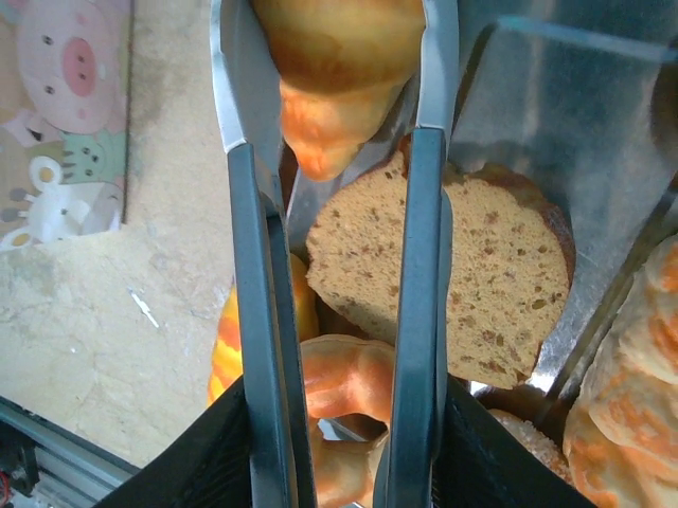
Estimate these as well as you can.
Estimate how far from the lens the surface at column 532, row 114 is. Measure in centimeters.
16.6
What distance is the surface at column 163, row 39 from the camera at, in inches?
9.4
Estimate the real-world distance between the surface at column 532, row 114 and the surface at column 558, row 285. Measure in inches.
2.7
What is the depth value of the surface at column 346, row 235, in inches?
7.3
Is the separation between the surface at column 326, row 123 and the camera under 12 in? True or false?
True
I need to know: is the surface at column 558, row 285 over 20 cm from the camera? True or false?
False
